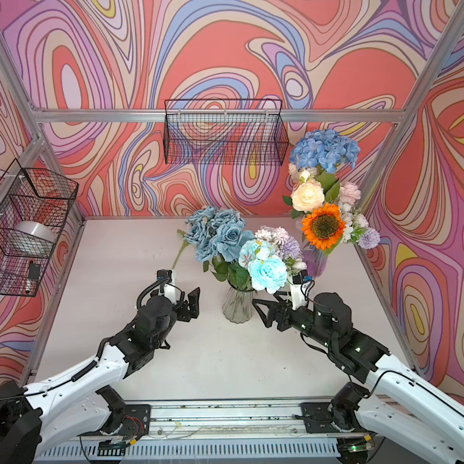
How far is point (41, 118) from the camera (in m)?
0.91
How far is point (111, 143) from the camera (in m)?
1.02
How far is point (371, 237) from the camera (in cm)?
78.7
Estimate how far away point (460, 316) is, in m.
0.74
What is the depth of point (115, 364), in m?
0.55
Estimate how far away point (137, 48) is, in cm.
80.9
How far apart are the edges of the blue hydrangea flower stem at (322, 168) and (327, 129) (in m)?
0.12
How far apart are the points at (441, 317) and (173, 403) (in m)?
0.79
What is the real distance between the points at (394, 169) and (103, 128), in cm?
104.5
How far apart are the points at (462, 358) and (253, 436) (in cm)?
57.5
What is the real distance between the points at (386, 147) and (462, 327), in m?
0.63
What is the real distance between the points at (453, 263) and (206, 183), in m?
0.83
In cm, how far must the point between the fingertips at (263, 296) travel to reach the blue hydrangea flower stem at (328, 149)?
42.7
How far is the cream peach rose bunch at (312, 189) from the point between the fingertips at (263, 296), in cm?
30.7
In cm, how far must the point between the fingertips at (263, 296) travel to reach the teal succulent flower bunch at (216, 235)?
23.1
